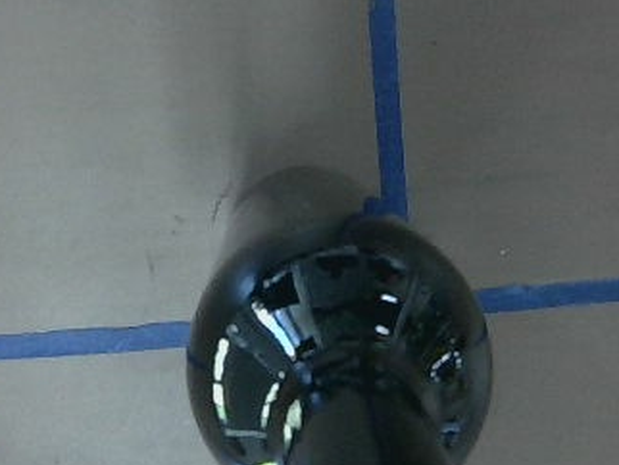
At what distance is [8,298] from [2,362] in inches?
1.04

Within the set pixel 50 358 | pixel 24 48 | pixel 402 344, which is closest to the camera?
pixel 402 344

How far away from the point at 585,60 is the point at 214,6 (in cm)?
14.7

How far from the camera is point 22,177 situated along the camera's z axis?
0.34 meters

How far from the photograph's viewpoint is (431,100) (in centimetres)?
35.0

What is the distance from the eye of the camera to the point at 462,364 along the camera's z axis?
0.666 ft

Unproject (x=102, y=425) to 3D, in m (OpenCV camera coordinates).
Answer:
(-0.084, 0.079, 0.365)

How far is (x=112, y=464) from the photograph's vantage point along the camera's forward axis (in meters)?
0.37

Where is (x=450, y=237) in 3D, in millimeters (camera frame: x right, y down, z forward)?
(57, 2, 360)

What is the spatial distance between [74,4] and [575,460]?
0.28 meters

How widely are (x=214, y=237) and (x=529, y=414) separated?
15.0 centimetres

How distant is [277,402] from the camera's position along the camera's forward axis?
0.18m

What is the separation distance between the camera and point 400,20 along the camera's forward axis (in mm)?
344

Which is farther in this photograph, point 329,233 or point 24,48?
point 24,48

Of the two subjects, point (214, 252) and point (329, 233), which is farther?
point (214, 252)

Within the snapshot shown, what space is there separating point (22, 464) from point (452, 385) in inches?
9.13

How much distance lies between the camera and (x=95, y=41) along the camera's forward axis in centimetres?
33.8

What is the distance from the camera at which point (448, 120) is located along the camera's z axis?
0.35 metres

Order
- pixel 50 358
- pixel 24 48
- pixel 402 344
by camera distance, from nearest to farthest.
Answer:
pixel 402 344 < pixel 24 48 < pixel 50 358

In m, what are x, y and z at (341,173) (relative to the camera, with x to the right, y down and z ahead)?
(0.013, -0.023, 0.352)

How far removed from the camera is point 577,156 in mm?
358

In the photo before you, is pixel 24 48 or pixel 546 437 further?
pixel 546 437

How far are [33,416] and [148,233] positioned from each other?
0.293ft
